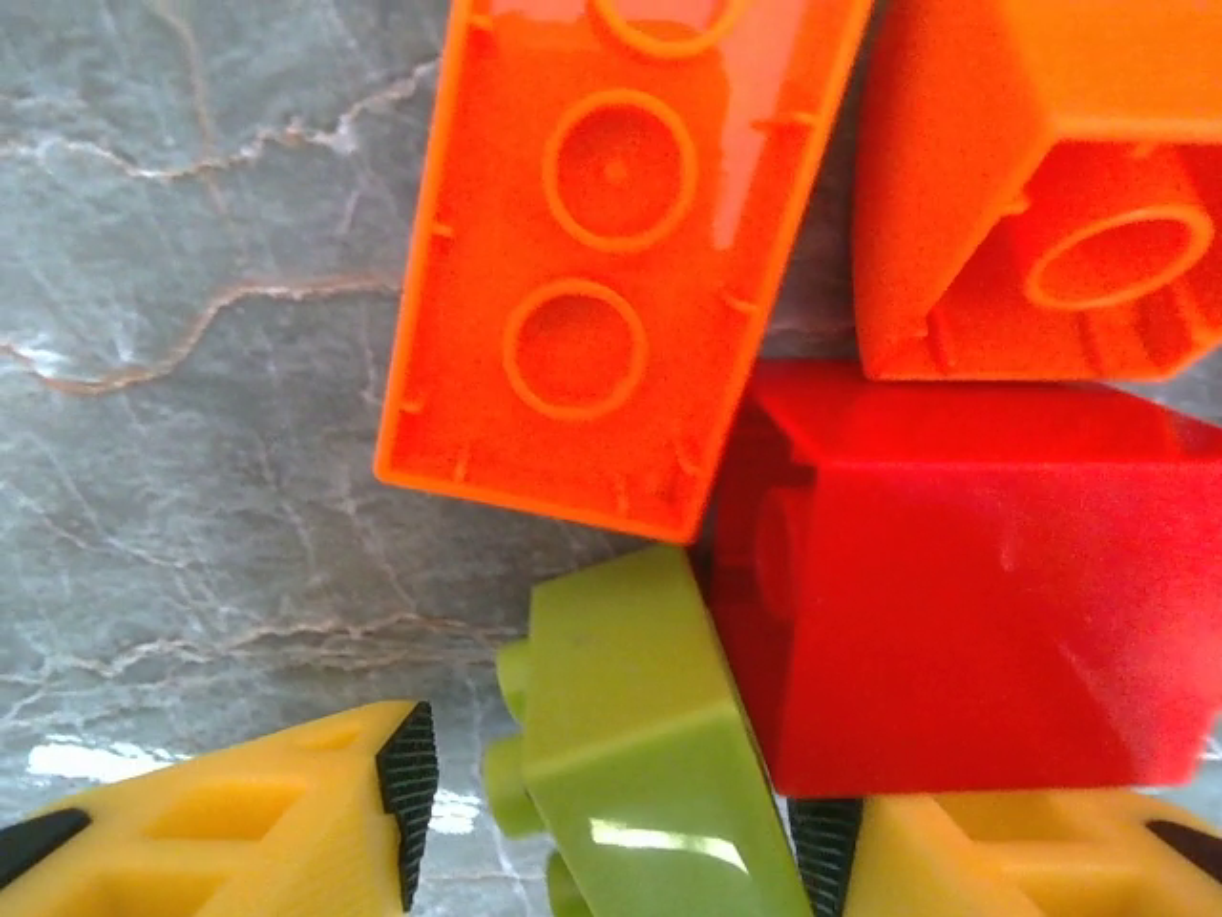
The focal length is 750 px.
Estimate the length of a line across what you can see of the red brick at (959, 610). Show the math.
True span: about 3.7 cm
Endpoints: (959, 384), (959, 788)
Span in the image = 788 - 384 = 404 px
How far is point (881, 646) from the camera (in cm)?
6.0
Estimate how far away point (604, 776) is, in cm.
6.3
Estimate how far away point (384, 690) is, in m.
0.10
